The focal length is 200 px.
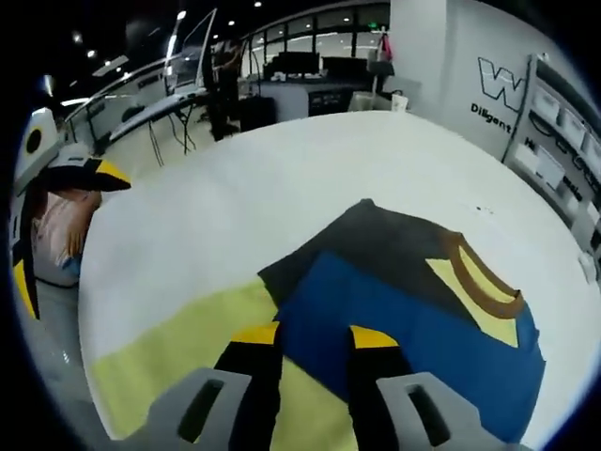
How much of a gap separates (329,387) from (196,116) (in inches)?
191.75

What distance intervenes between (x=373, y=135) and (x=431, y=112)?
201.6 centimetres

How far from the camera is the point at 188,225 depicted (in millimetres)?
201

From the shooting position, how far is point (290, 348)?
12.0 centimetres

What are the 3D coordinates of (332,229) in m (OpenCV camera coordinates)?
(0.021, -0.005, 0.191)

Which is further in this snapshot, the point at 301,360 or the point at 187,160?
the point at 187,160

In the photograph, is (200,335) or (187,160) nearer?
(200,335)

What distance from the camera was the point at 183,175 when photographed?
0.28 m

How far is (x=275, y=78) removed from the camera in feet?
6.02

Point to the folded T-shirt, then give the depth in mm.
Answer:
(404, 310), 137 mm

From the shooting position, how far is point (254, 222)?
0.677 feet

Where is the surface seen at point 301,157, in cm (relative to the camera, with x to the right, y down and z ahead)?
(-1.6, -12.8, 31.0)

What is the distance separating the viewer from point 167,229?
7.70 inches

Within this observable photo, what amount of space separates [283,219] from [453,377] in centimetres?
22.2

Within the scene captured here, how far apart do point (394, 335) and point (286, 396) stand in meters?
0.09

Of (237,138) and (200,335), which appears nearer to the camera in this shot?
(200,335)

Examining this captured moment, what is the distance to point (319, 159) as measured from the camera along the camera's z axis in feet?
1.01

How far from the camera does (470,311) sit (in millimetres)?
132
